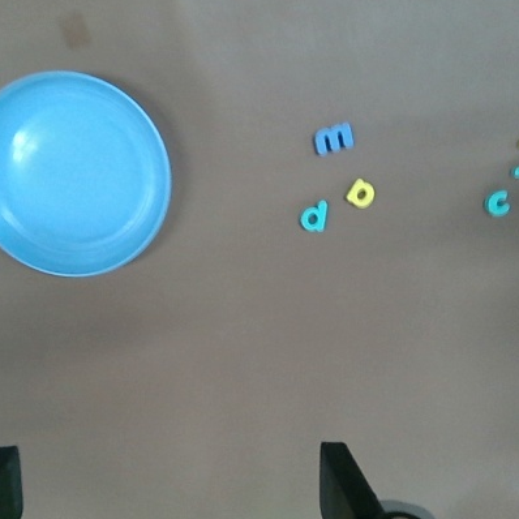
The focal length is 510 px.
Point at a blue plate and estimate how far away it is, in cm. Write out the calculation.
Location: (68, 177)
Edge pixels: (67, 72), (67, 275)
Apparent size = 275 - 72 = 203 px
Actual size ≈ 19.8 cm
Depth = focal length * actual size / apparent size = 510 * 19.8 / 203 = 49.7 cm
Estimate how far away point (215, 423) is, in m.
0.596
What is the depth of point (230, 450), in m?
0.608
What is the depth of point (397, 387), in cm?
59.3
